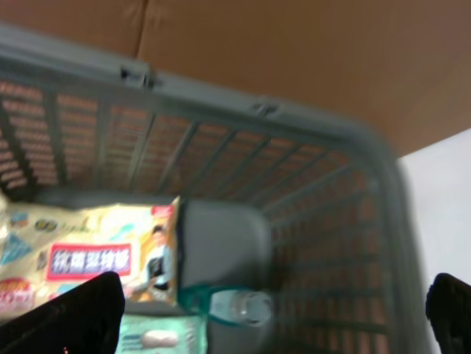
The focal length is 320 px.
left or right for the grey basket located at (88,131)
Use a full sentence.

The grey basket lies to the gripper's left.

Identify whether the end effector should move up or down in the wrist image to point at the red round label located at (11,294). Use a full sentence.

For the jaws to point directly at the red round label located at (11,294), the camera frame direction is down.

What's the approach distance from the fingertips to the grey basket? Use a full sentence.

The approach-axis offset between the TCP and the grey basket is 20.4 cm.

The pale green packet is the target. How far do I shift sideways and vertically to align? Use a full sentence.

The in-plane displacement between the gripper axis and the pale green packet amounts to 13.7 cm to the left and 25.7 cm down.

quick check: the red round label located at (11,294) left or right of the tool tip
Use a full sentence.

Relative to the gripper, the red round label located at (11,294) is on the left.

